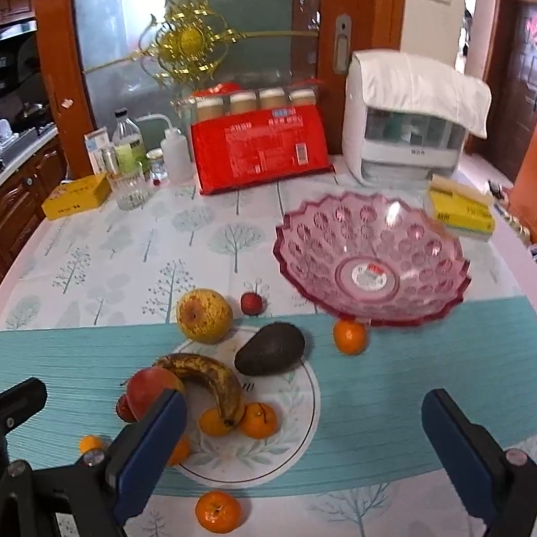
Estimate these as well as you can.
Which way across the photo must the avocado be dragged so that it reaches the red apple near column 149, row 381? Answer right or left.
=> left
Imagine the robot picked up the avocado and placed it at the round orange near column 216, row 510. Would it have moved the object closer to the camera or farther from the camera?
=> closer
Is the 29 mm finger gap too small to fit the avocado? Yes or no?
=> yes
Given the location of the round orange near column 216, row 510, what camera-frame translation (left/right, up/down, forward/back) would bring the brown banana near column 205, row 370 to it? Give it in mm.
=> right 30 mm / down 115 mm / back 98 mm
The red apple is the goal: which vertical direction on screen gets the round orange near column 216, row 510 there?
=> up
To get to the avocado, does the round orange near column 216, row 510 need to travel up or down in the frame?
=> up
